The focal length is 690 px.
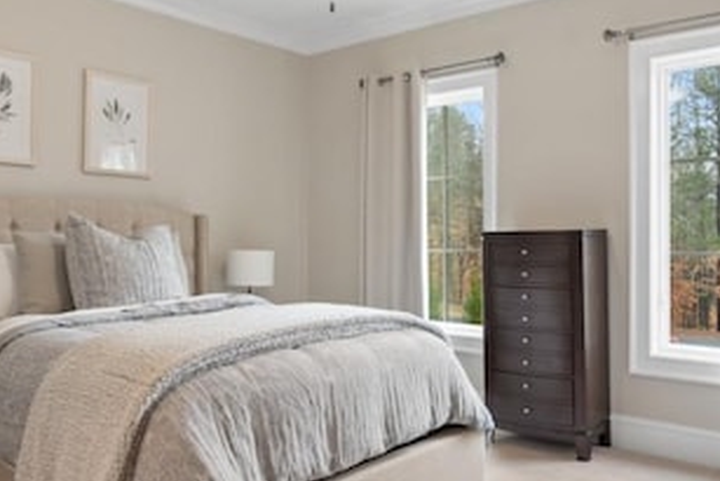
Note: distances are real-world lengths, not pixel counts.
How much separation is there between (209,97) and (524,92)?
213 centimetres

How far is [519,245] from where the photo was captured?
3.84m

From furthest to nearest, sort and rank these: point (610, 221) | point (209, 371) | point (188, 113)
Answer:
point (188, 113) → point (610, 221) → point (209, 371)

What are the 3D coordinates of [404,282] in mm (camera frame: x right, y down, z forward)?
(304, 286, 4721)

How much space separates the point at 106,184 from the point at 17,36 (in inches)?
38.0

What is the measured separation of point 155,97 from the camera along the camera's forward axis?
446 centimetres

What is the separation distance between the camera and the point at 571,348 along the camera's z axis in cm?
366

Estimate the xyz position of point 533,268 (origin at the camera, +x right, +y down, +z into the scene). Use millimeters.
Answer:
(949, 151, 3783)

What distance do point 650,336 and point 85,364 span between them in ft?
9.81

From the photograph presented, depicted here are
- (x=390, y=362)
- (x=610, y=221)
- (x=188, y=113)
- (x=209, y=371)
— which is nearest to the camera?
(x=209, y=371)

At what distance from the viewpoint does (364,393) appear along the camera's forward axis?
2464mm

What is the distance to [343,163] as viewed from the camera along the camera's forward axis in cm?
525

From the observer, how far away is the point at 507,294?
389 cm

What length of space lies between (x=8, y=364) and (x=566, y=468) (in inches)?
105

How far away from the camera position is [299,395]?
2227 mm

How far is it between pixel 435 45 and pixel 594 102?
1222 millimetres

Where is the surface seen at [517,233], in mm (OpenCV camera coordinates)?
(869, -42, 3824)

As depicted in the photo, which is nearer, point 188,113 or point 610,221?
point 610,221

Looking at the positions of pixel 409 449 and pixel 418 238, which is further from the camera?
pixel 418 238

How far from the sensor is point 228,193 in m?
4.92

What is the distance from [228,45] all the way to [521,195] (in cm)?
233

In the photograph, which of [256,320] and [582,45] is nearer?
[256,320]

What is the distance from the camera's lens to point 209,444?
1910mm
